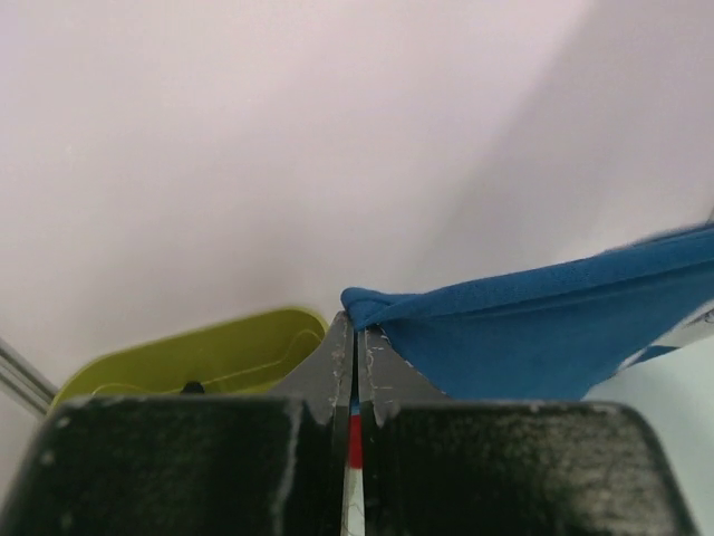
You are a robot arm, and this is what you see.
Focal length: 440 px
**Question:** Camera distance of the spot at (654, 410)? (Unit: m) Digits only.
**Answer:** 0.625

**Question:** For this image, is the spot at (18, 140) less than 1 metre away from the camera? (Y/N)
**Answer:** Y

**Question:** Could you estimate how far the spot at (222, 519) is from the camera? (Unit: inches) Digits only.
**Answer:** 1.2

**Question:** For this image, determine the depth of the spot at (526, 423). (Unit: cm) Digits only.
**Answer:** 3.4

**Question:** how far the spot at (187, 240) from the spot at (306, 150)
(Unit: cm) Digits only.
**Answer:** 19.1

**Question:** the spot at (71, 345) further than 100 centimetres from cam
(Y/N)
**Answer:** N

